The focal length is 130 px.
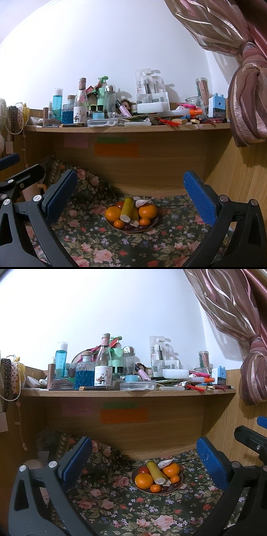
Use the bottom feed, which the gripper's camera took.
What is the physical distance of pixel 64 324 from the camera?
0.452 meters

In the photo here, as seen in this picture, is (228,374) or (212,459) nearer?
(212,459)

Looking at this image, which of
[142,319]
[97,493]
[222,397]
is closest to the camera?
[97,493]

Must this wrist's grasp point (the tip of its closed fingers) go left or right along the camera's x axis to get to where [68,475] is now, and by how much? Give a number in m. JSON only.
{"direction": "left", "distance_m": 0.056}

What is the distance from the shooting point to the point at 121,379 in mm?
339

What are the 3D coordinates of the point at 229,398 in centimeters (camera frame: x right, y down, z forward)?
(39.8, -1.6, 41.6)

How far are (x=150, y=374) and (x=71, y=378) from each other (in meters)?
0.285

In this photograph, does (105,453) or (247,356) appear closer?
(247,356)

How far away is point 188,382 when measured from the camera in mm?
327

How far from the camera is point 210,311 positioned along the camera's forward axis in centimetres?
31.7

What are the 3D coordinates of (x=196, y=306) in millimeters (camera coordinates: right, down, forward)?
(376, -605, 545)

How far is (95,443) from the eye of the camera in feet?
1.412

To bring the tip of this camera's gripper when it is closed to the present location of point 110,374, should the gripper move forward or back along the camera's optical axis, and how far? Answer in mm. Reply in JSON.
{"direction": "forward", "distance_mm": 208}

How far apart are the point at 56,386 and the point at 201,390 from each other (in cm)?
42.0

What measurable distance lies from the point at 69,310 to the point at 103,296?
0.610 ft

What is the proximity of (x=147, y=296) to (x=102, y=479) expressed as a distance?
88.3 cm

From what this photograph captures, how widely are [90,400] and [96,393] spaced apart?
8.84 inches

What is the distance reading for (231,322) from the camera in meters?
0.266

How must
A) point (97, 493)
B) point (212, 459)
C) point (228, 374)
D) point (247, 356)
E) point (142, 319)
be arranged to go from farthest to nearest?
point (142, 319)
point (228, 374)
point (97, 493)
point (247, 356)
point (212, 459)

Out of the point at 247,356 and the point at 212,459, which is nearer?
the point at 212,459

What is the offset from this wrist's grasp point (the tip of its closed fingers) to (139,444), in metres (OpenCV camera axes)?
(0.014, 0.162, 0.430)

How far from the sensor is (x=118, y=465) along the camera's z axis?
482mm

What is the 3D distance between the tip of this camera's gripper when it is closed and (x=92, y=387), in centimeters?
22.3

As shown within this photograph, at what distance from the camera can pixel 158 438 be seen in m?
0.573

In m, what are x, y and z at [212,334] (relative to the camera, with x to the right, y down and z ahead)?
(0.422, -0.372, 0.512)

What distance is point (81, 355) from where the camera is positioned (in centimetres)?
46.2

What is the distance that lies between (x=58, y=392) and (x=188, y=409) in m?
0.556
